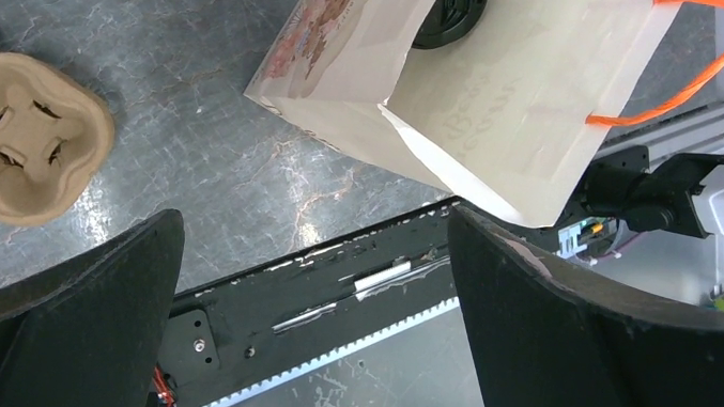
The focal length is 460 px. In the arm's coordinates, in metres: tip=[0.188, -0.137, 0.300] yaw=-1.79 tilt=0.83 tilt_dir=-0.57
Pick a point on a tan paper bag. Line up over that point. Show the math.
Tan paper bag: at (461, 114)
Where the gripper would land: (202, 145)
Gap right in the picture ≈ 0.161 m
Gap up in the picture ≈ 0.029 m
Picture right, in the arm's axes = (cos(yaw), sin(yaw)) = (cos(-1.79), sin(-1.79)) = (-0.217, -0.976)
Picture up, in the arm's axes = (-sin(yaw), cos(yaw)) = (0.976, -0.217)
Move = gap right × picture right + gap up × picture up = 0.161 × (-0.217, -0.976) + 0.029 × (0.976, -0.217) = (-0.007, -0.163) m
Goal = tip + move = (0.188, -0.137) + (-0.007, -0.163) = (0.181, -0.300) m
Distance to move = √((-0.007)² + (-0.163)²) = 0.163 m
Lined up before moving (within 0.02 m)? 0.163 ≥ 0.02, so no
